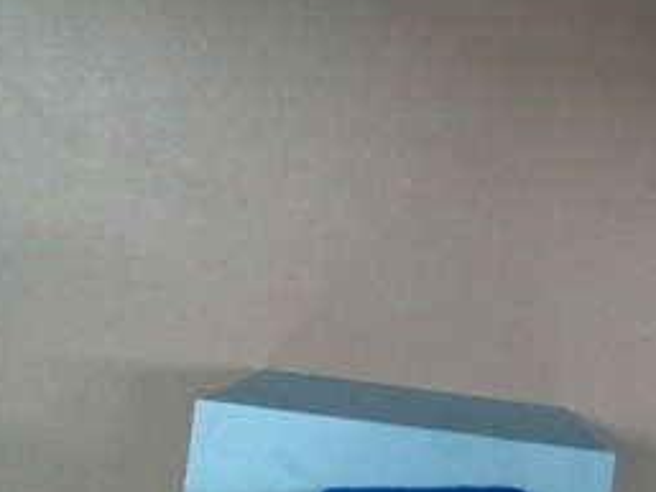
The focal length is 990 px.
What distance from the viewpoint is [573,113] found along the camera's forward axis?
0.930 ft

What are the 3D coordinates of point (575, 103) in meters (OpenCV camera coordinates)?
(0.072, -0.042, 0.284)

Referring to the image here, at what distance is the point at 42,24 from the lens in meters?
0.30

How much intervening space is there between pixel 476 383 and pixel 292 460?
0.292 feet

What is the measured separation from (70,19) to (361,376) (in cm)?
13.1

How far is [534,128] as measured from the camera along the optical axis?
284 millimetres

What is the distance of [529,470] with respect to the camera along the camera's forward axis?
20.6 cm

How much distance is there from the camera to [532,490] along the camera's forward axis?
0.674 ft

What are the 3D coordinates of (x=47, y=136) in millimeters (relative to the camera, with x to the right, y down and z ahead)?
(-78, -31, 296)

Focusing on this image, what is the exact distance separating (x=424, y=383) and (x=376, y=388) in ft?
0.05

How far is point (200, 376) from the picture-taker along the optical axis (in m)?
0.29

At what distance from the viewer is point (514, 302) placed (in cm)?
28.3

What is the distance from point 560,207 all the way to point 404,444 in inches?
4.14

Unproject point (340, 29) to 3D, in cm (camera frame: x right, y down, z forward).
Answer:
(0.4, -6.2, 29.0)

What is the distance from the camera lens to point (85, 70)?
0.972 ft

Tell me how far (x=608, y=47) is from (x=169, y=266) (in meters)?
0.14

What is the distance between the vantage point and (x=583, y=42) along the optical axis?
284 millimetres

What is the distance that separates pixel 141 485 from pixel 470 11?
16.7 cm
